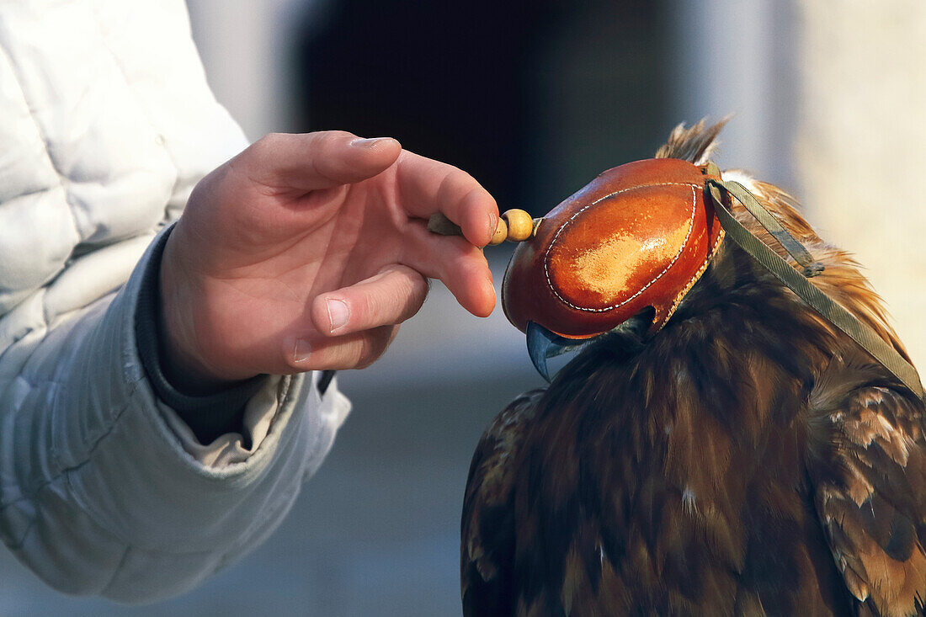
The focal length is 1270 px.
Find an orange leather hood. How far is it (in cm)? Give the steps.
Pixel: (614, 251)
Endpoints: (508, 316), (719, 178)
Size in the image = √((719 - 508)² + (316 - 178)²) = 252 px
True size ≈ 10.0 cm
Distance = focal length · true size / size in the image = 1270 · 10.0 / 252 = 50.4 cm
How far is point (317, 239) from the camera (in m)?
0.564
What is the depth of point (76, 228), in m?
0.748
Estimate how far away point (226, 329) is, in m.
0.570
